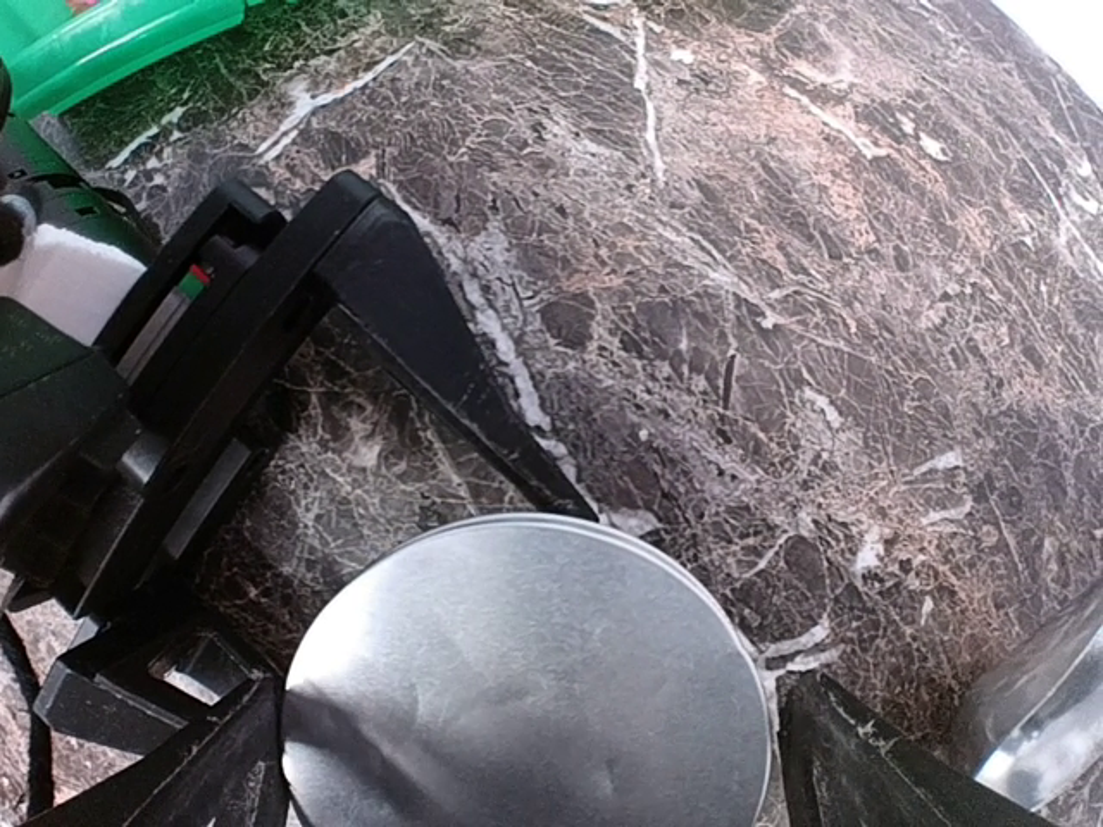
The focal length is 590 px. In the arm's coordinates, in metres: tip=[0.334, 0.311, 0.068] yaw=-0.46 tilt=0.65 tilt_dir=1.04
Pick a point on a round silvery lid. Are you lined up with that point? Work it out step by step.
Round silvery lid: pixel (529, 671)
Going straight down, the gripper lands at: (537, 714)
Error right in the image ≈ -0.001 m
Error up in the image ≈ 0.011 m
Image right, in the arm's axes = (cos(yaw), sin(yaw)) = (cos(-0.46), sin(-0.46)) = (0.896, -0.444)
Image up, in the arm's axes = (-sin(yaw), cos(yaw)) = (0.444, 0.896)
Move = error right × image right + error up × image up = -0.001 × (0.896, -0.444) + 0.011 × (0.444, 0.896) = (0.004, 0.010) m
Goal = tip + move = (0.334, 0.311) + (0.004, 0.010) = (0.338, 0.321) m
Length of the move = √(0.004² + 0.010²) = 0.011 m
Lined up (within 0.02 m)? 0.011 < 0.02, so yes
